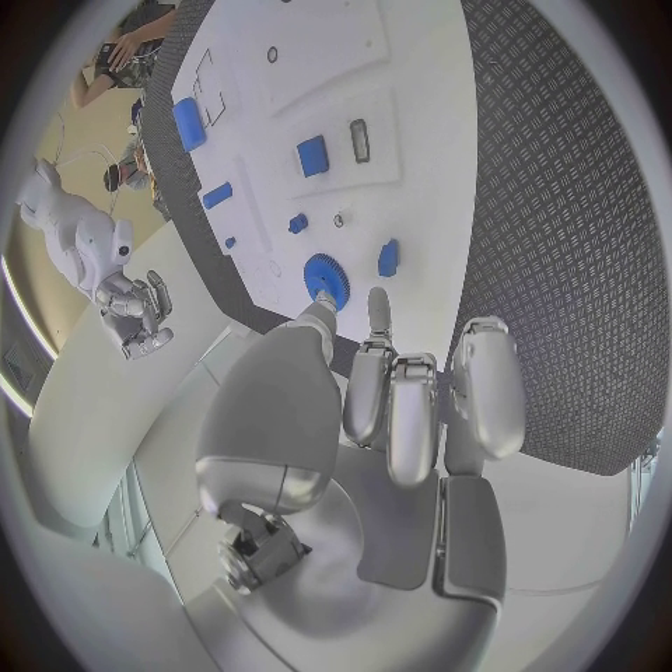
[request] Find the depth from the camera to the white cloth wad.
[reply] This image doesn't seem to have a white cloth wad in it.
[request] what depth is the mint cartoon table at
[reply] I can't spot any mint cartoon table.
